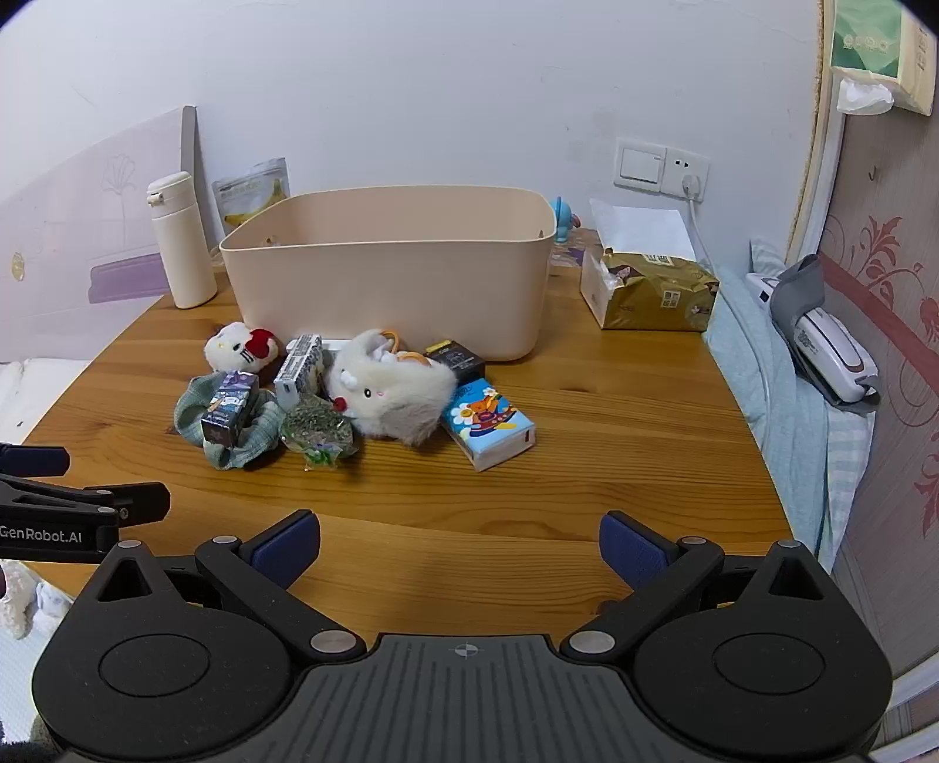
the white plush breadth:
67 millimetres
camera range to the beige bin:
316 millimetres
closer one (the white plush, the wooden table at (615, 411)):
the white plush
